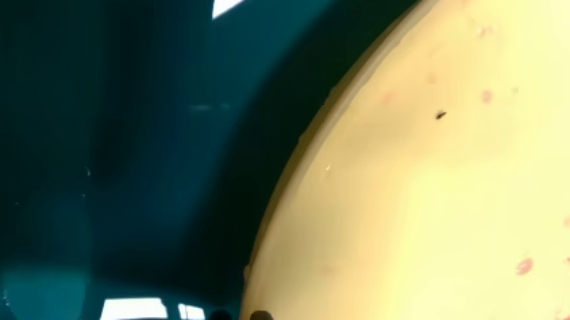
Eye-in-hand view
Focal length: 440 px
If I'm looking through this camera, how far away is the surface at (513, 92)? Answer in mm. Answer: 108 mm, roughly.
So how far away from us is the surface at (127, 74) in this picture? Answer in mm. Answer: Estimated at 81 mm.
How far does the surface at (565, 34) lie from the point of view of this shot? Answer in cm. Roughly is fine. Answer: Somewhere near 11 cm.
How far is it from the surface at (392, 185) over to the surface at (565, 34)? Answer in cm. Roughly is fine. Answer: ~5 cm
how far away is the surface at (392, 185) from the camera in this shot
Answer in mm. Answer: Around 103 mm.
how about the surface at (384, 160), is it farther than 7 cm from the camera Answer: Yes
